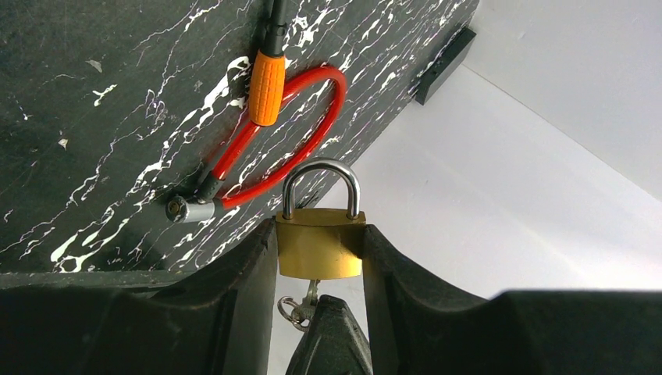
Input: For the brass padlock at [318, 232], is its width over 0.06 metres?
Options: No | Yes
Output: No
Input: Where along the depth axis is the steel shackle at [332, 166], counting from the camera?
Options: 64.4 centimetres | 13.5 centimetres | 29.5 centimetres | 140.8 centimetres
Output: 13.5 centimetres
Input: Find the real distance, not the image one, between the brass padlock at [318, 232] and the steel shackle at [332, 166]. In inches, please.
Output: 1.1 inches
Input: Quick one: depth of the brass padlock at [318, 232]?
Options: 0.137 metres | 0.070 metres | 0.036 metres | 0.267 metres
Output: 0.137 metres
